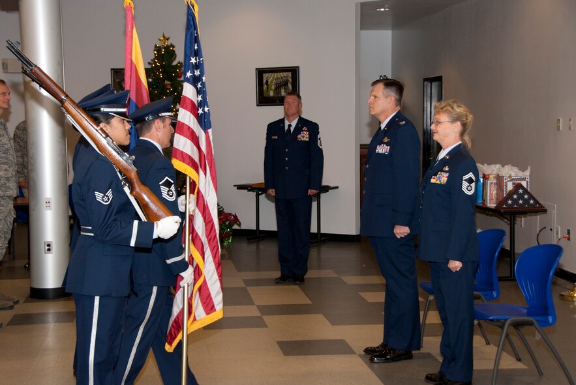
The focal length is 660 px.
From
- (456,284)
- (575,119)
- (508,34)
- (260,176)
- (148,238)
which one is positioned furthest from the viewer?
(260,176)

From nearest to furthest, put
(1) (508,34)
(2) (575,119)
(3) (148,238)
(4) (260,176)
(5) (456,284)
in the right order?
(3) (148,238)
(5) (456,284)
(2) (575,119)
(1) (508,34)
(4) (260,176)

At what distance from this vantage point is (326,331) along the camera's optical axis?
4.69 m

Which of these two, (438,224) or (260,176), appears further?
(260,176)

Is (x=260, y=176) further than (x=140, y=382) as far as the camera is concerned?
Yes

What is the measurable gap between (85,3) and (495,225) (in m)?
6.29

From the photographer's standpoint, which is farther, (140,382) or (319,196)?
(319,196)

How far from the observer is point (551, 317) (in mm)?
3514

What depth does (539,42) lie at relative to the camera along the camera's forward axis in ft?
22.6

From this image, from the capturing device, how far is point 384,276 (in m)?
4.04

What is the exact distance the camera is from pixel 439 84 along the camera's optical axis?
34.2 ft

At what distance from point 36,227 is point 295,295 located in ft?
7.56

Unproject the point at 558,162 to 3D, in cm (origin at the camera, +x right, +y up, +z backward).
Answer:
(266, 30, -651)

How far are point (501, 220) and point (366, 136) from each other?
4694 millimetres

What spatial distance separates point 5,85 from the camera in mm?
5391

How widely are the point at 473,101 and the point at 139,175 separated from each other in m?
6.74

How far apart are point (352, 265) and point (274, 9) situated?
388 centimetres

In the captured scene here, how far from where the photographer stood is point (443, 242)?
136 inches

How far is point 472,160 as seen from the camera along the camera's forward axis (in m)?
3.42

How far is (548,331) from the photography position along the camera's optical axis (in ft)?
15.5

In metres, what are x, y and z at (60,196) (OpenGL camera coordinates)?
(-1.96, -0.03, -5.70)

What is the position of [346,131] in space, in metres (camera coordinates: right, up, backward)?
(0.78, 0.81, -8.81)

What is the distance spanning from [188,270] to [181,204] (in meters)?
0.40
